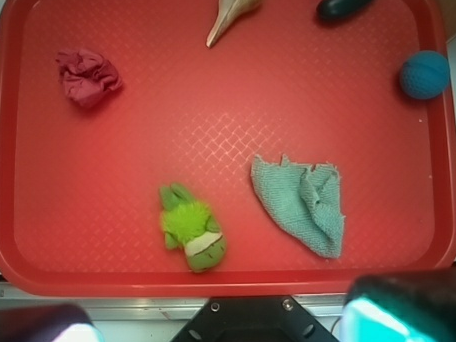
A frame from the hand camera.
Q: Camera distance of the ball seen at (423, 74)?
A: 26.3 centimeters
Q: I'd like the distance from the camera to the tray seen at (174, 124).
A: 29.1 centimeters
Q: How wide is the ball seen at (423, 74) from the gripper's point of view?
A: 4.0 centimeters
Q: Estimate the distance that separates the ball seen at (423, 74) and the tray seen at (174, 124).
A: 21.5 centimeters
